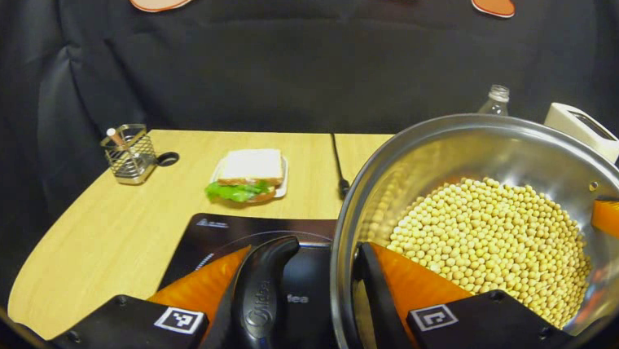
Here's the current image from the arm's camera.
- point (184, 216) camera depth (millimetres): 395
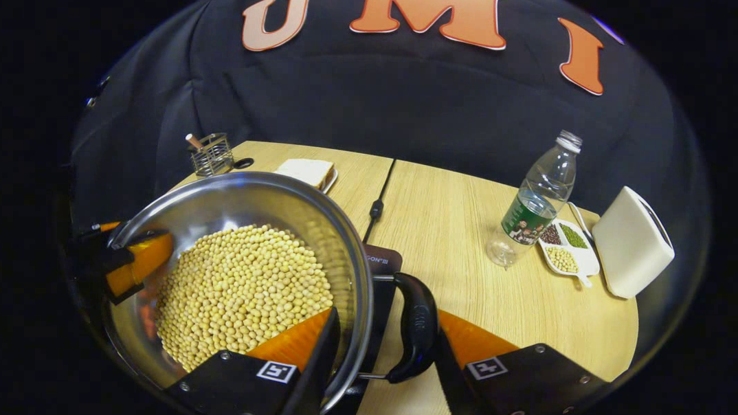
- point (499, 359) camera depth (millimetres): 57
